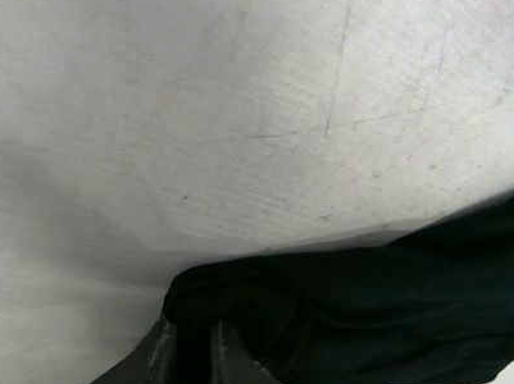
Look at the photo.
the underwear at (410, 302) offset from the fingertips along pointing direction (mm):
21
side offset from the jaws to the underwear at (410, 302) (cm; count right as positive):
7.3
